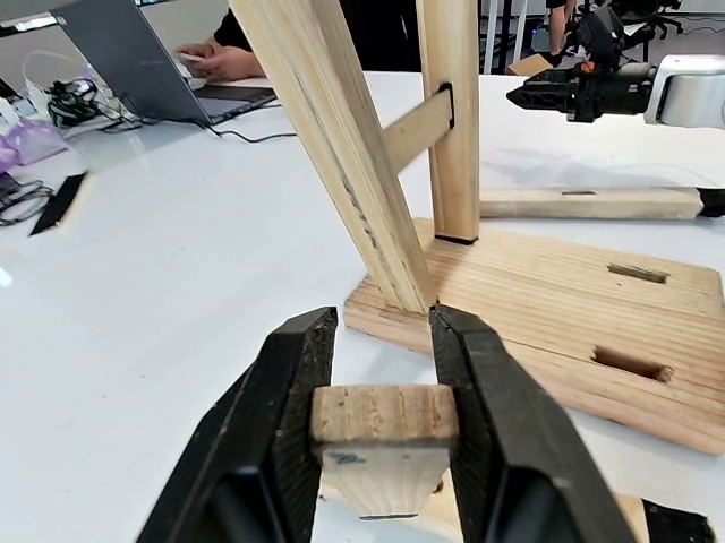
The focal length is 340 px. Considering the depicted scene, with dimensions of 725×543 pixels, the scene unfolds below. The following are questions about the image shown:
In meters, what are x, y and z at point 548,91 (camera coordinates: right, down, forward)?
(0.188, -0.219, 0.371)

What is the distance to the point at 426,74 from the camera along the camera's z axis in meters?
0.24

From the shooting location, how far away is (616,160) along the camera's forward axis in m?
0.42

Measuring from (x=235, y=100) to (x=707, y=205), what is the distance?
873 millimetres

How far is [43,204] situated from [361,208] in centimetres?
61.1

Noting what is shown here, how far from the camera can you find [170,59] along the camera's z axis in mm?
622

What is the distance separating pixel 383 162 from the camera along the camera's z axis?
6.33 inches

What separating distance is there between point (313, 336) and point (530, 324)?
7.22 inches

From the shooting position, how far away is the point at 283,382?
6.4 centimetres

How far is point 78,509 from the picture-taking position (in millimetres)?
195

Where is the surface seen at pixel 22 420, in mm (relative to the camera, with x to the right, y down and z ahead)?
(-252, 91, 243)

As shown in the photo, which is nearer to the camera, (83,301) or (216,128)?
(83,301)

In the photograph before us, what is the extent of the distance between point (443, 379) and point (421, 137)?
17.6 cm

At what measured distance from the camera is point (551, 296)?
237mm

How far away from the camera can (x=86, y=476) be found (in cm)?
20.8

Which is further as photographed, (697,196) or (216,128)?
(216,128)

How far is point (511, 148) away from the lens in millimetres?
475

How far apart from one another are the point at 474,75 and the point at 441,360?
0.733 ft

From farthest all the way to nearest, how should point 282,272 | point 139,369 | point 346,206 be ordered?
point 282,272, point 139,369, point 346,206

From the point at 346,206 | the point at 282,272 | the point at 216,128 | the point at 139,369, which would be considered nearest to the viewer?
the point at 346,206

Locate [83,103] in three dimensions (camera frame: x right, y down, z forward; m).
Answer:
(-0.728, -0.477, 0.855)

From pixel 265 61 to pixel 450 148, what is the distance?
0.501 feet

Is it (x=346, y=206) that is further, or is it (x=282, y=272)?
(x=282, y=272)
